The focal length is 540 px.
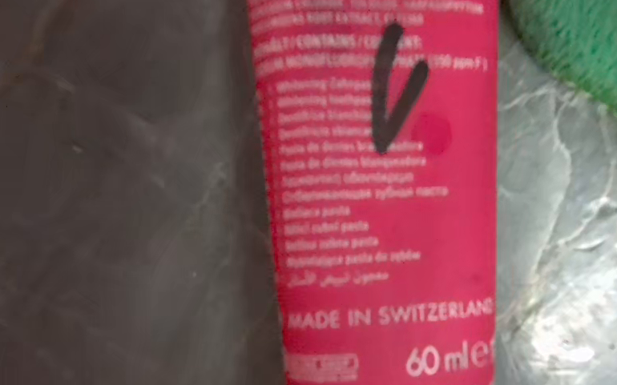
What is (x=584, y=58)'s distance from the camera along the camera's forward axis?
0.272 feet

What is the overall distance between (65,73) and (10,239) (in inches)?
1.22

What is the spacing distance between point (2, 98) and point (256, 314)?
0.058 metres

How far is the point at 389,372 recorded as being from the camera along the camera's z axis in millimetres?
77

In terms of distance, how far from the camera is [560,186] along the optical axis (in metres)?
0.093

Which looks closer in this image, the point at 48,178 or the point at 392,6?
the point at 392,6

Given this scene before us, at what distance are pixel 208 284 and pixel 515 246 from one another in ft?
0.191

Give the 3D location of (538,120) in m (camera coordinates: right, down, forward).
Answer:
(0.042, -0.012, 0.093)

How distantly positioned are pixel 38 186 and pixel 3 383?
0.037 meters

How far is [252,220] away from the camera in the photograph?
4.07 inches

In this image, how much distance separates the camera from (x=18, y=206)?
111 mm

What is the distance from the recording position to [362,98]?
0.262ft

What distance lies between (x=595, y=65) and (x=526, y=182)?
22mm

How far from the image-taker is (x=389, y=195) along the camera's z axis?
0.078 m

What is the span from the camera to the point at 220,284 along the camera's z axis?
105 millimetres

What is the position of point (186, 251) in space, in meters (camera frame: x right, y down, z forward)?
(-0.022, 0.011, 0.106)

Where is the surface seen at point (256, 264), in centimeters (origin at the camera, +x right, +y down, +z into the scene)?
(-0.9, 1.3, 10.4)

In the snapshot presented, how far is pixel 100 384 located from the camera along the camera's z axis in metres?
0.111

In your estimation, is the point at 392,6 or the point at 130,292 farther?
the point at 130,292

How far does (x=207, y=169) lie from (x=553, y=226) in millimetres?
64
